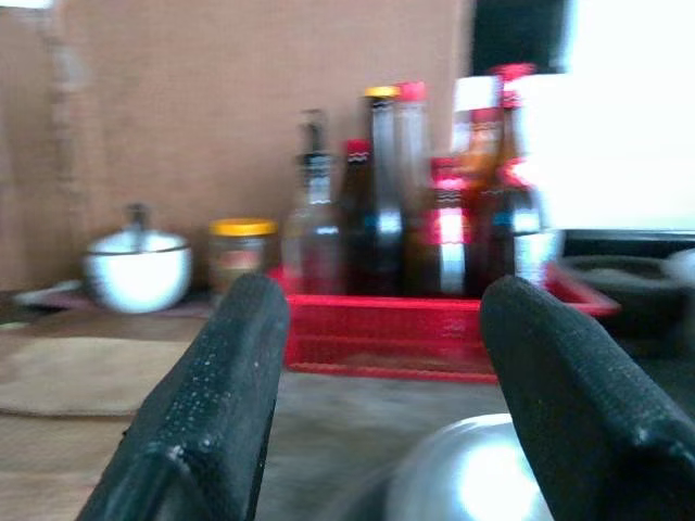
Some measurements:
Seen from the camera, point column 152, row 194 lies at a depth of 25.0 in.
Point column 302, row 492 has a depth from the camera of 10.4 in.
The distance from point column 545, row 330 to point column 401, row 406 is 11.9 in.
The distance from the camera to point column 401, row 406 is 14.1 in.
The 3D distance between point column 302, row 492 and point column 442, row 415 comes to 5.1 in.
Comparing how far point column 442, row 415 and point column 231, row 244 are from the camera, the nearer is point column 442, row 415.
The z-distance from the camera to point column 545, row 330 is 2.9 in.
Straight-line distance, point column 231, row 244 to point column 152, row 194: 7.3 in.
